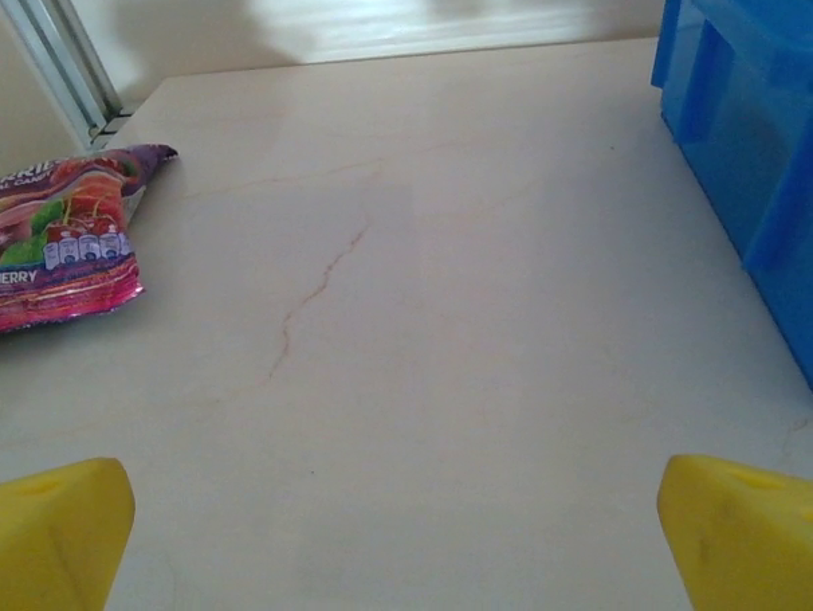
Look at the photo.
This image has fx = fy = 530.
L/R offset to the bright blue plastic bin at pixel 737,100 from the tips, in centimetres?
14.0 to the right
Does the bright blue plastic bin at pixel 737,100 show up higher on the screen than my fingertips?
yes
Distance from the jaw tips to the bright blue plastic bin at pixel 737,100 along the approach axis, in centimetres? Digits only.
15.5
